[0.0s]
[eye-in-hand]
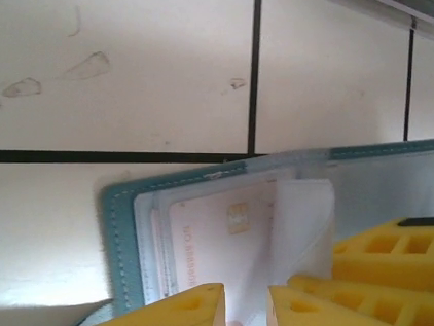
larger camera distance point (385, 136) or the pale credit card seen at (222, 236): Point (385, 136).
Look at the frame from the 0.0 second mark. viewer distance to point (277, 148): 17.5 cm.
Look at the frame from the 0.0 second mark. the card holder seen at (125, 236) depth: 14.6 cm.
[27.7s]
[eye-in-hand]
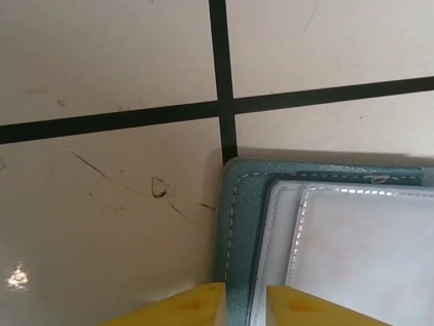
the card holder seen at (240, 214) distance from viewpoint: 10.2 cm.
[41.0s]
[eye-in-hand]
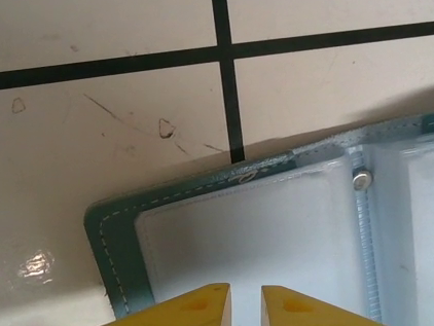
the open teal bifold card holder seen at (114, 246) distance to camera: 11.0 cm.
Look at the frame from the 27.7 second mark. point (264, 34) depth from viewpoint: 9.6 cm.
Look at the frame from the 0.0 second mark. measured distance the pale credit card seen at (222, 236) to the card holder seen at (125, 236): 3.8 cm.
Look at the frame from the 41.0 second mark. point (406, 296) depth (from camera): 12.3 cm.
